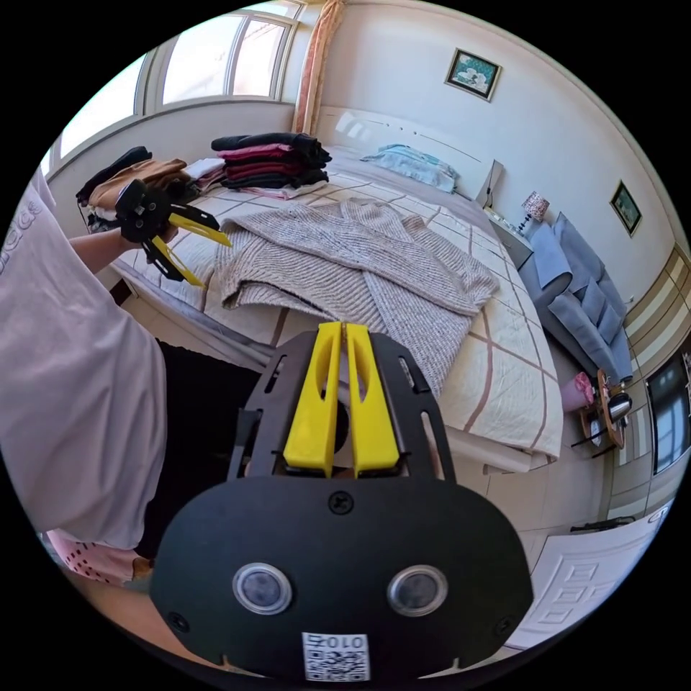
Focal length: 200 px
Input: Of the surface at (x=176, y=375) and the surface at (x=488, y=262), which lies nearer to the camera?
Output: surface at (x=176, y=375)
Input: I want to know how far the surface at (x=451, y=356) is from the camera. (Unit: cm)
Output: 28.2
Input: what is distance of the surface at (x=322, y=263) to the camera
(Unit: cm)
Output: 35.9
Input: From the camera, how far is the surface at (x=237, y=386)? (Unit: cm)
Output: 30.8
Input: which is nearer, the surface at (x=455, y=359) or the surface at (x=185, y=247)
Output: surface at (x=455, y=359)
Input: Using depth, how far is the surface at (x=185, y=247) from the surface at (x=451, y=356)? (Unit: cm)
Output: 60.3
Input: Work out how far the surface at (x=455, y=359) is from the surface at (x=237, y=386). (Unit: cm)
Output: 35.9
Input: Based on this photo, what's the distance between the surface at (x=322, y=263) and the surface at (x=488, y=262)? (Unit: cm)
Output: 63.0
